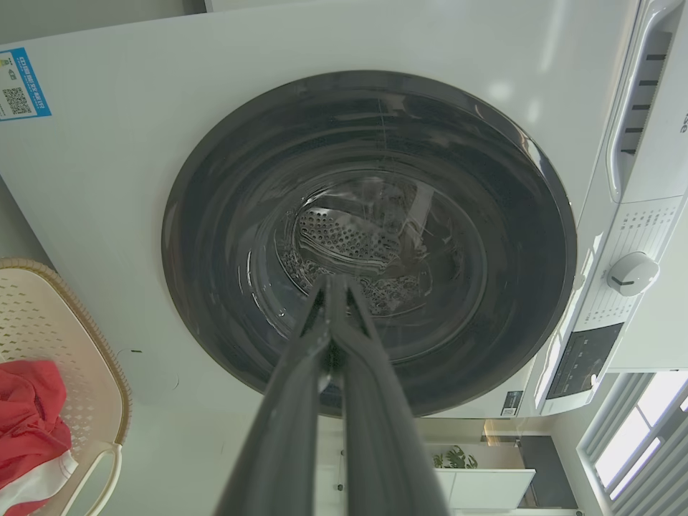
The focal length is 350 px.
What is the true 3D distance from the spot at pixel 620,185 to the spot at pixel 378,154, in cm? around 29.1 centimetres
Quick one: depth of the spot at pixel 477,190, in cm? around 36.9 centimetres
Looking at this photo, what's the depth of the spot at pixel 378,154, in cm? around 37.1 centimetres
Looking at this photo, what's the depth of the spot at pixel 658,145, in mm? around 391 millimetres
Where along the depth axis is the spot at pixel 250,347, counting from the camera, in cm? around 50.3 centimetres
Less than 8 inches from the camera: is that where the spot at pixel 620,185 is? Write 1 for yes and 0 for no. 0
